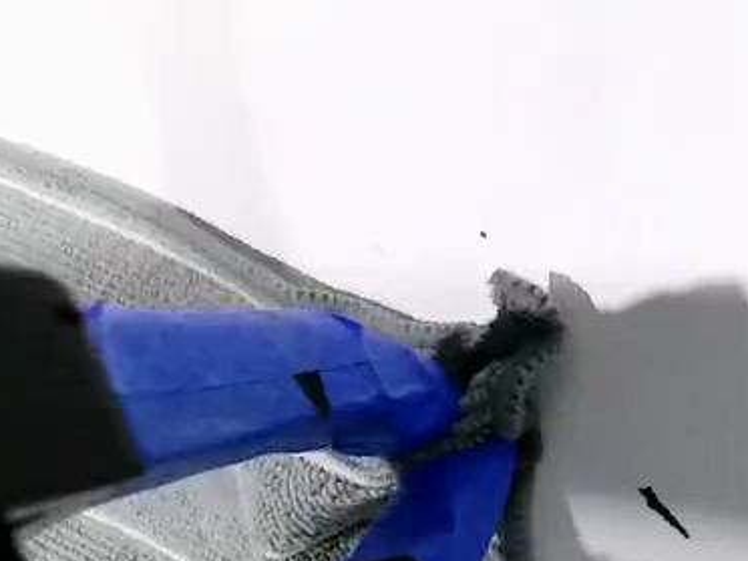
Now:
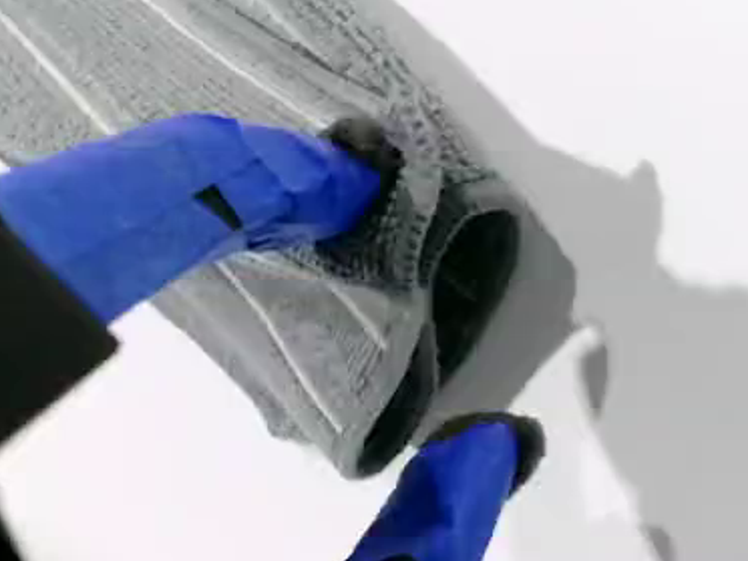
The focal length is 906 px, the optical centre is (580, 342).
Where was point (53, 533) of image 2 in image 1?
out of view
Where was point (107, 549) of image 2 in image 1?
out of view
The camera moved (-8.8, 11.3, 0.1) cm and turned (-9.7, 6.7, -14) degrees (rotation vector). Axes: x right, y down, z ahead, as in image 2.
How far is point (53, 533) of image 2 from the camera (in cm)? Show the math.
Same point in image 1: out of view, so can't triangulate
Depth ≈ 27.7 cm
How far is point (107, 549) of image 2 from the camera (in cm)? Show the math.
Same point in image 1: out of view, so can't triangulate
Depth ≈ 26.9 cm
